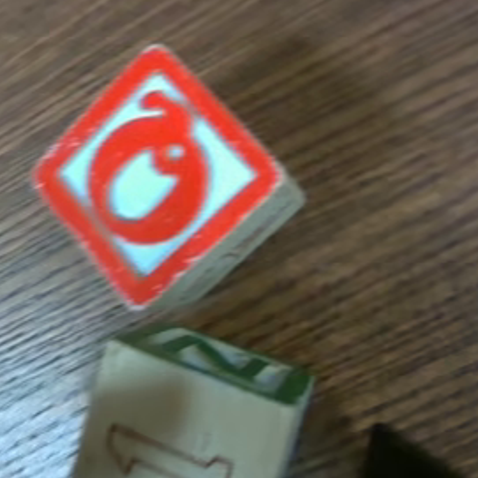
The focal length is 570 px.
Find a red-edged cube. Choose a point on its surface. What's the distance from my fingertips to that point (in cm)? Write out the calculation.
Where the fingertips would meet: at (155, 450), depth ≈ 9.5 cm
Red-edged cube: at (159, 180), depth ≈ 8.7 cm
Ahead = object depth - fingertip depth = 8.7 - 9.5 = -0.8 cm
Right of the fingertips ≈ 0.1 cm
Down from the fingertips ≈ -4.4 cm
Total distance = √(ahead² + right² + down²) = √((-0.8)² + 0.1² + (-4.4)²) = 4.5 cm
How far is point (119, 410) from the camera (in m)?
0.088
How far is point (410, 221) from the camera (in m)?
0.103
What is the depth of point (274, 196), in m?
0.085
